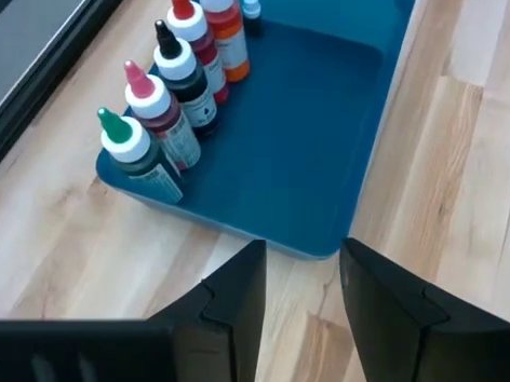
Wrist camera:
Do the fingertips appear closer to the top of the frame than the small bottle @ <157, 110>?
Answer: No.
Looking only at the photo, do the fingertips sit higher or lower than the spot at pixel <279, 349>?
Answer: The fingertips are higher in the photo.
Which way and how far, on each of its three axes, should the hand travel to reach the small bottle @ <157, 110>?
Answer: Head 0.090 m to the left, 0.028 m up and 0.147 m forward.
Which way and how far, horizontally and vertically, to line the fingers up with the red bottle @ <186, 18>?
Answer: Shift 0.074 m to the left and 0.090 m up.
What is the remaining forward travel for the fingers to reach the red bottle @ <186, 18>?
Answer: Roughly 0.186 m ahead of the tips.
